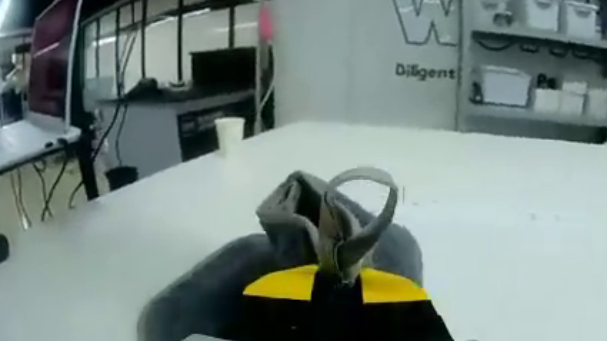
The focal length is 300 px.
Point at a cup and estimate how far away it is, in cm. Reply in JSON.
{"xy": [230, 127], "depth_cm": 67.8}
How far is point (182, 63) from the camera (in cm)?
394.7
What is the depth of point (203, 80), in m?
3.368
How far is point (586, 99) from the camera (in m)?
1.746
